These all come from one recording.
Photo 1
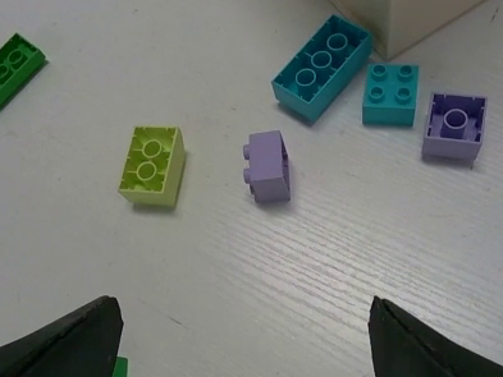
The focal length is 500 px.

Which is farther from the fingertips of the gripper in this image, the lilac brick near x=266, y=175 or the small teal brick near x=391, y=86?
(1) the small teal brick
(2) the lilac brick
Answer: 1
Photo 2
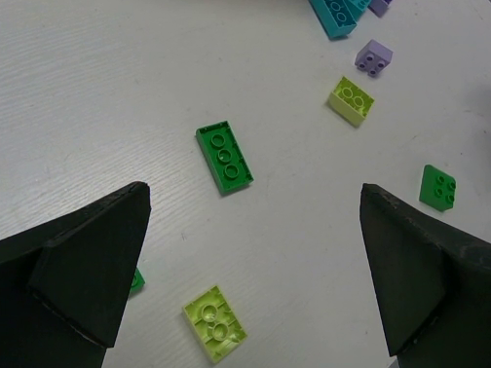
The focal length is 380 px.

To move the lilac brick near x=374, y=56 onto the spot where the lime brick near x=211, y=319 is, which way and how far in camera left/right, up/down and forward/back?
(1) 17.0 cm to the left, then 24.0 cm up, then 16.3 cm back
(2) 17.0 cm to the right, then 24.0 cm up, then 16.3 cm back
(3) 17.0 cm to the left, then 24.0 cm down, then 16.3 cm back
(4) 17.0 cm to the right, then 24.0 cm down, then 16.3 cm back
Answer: 3
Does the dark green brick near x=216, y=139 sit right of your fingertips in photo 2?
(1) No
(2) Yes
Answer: 1
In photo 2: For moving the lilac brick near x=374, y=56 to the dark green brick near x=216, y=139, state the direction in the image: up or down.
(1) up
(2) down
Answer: 2
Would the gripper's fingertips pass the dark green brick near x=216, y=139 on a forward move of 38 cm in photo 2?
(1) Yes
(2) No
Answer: 1
